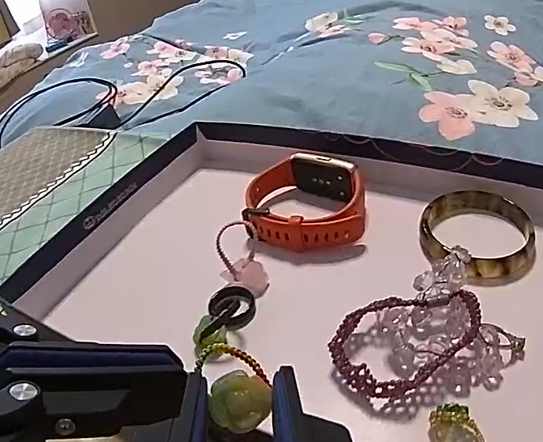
<question>distance camera the pale green jade pendant near column 237, row 405</question>
<answer>about 12.1 centimeters</answer>
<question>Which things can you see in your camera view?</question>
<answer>I can see a smartwatch, a mottled bangle, a dark red bracelet, clear beads, green and pink charms, a shallow box, a cable and a floral bedspread.</answer>
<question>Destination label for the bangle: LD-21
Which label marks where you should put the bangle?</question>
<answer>LD-21</answer>
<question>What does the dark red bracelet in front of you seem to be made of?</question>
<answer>It seems to be made of small dark red beads or knotted cord.</answer>
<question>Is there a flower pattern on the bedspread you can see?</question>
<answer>Yes, there is.</answer>
